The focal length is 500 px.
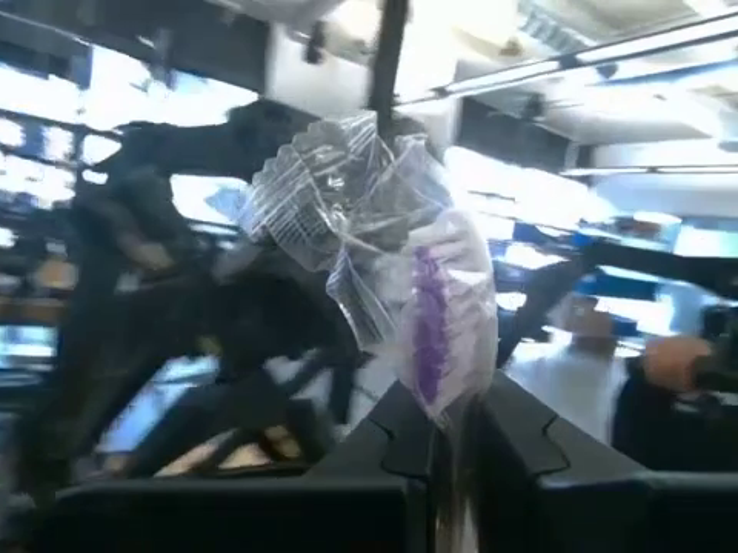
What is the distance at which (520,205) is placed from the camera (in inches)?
208.01

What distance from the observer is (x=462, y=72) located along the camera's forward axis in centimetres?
383.7

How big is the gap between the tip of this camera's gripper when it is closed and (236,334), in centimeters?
18.4

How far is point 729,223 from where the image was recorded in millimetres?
4474

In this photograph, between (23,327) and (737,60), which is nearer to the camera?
(23,327)

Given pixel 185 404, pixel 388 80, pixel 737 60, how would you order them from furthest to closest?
pixel 737 60 > pixel 388 80 > pixel 185 404

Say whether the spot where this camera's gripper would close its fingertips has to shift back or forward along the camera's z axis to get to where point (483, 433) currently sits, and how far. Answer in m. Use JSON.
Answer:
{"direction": "back", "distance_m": 0.033}

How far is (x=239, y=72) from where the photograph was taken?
4.207 meters

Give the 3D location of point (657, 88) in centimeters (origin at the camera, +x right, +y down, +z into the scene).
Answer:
(241.0, -157.6, 399.1)

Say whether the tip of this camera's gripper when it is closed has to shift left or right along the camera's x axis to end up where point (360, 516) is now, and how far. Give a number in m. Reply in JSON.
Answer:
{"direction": "left", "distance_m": 0.018}

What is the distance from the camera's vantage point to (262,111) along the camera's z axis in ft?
1.070

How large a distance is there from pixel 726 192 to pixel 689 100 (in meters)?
1.026

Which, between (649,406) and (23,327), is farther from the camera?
(23,327)

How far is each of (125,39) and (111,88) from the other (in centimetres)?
39.5

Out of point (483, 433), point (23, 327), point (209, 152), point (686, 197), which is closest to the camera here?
point (483, 433)

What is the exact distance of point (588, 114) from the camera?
5113 millimetres

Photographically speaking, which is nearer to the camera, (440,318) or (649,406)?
(440,318)

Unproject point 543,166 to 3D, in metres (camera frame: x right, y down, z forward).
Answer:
(1.910, -1.201, 5.327)

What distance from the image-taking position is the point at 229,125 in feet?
1.144

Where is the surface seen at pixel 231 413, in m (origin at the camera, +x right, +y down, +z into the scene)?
(-0.072, 0.073, 0.266)

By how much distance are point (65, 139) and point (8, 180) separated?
1.507 ft

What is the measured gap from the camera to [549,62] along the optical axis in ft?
10.666

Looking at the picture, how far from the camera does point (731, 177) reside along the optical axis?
4.508 m

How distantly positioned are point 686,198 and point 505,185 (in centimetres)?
181.2

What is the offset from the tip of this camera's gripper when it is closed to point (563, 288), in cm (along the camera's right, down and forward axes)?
(27.9, -0.2, 63.2)

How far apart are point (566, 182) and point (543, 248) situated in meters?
0.800

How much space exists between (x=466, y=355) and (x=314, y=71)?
15.226 feet
